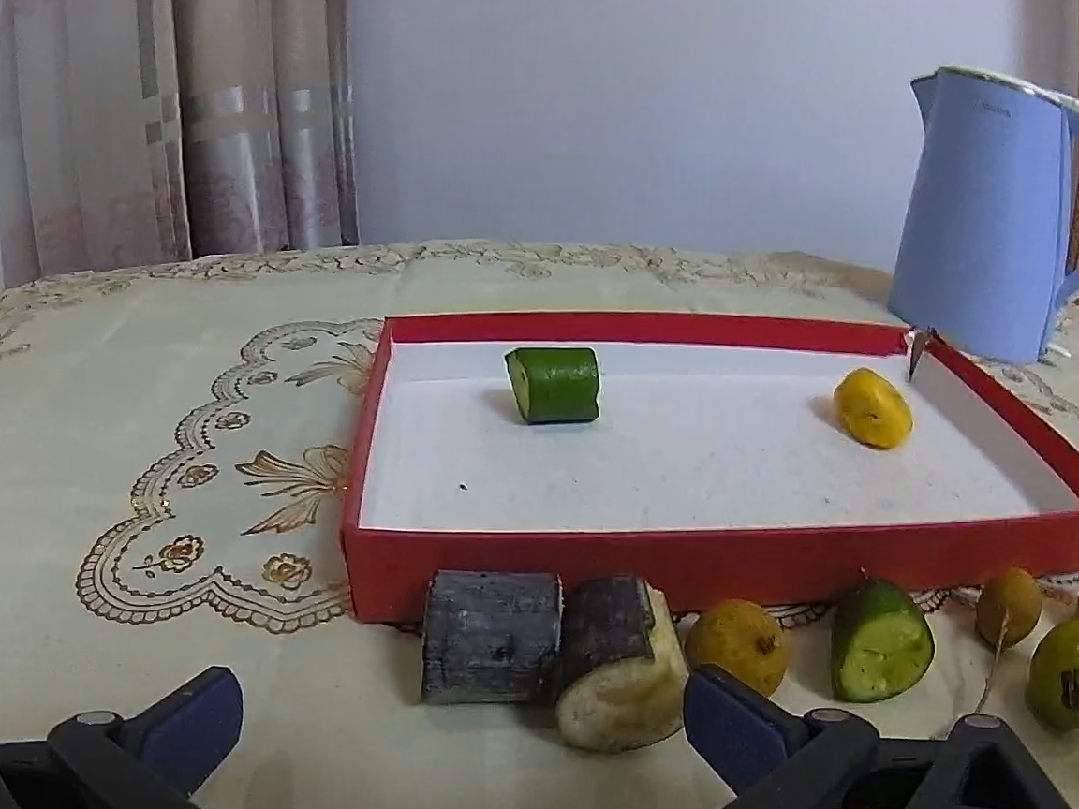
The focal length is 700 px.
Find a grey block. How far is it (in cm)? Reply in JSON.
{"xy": [488, 625], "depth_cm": 16.8}
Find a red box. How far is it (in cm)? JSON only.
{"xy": [728, 366], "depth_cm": 35.6}
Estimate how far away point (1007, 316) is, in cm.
41.4
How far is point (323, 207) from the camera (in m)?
1.092
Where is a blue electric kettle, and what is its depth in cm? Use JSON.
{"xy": [982, 273], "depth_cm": 41.1}
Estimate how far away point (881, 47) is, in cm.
85.2
